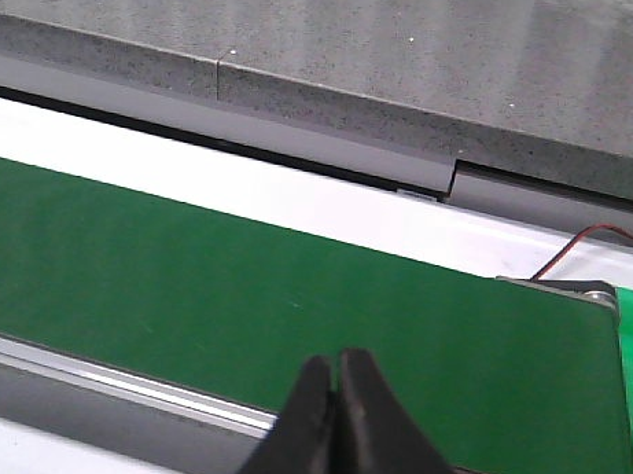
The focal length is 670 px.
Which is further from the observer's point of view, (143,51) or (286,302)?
(143,51)

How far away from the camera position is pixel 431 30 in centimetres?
72.9

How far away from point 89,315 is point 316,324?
12.6 cm

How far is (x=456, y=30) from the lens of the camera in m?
0.738

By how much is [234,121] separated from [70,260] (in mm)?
267

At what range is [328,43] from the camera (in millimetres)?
664

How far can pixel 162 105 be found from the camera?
2.120 feet

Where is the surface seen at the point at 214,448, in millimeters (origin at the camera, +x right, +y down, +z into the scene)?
(-54, 112, 364)

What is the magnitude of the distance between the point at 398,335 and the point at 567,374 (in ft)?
0.313

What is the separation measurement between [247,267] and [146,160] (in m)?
0.261

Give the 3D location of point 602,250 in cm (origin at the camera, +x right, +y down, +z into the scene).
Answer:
(25.0, 1.2, 58.9)

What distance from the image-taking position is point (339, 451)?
0.091 meters

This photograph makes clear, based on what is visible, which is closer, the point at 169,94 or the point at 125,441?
the point at 125,441

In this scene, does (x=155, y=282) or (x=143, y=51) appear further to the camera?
(x=143, y=51)

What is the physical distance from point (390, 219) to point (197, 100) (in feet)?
0.698

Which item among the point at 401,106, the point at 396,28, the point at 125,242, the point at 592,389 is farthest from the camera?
the point at 396,28

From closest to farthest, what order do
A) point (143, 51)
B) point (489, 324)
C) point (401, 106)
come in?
point (489, 324), point (401, 106), point (143, 51)

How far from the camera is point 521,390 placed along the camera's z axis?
1.196 feet

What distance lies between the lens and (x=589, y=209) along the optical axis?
59.0 centimetres

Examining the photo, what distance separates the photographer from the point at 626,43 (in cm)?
76.6

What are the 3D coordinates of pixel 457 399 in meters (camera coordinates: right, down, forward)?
(0.074, 0.085, 0.357)

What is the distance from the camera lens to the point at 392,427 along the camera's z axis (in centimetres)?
8.7

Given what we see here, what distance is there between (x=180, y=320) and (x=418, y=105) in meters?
0.298
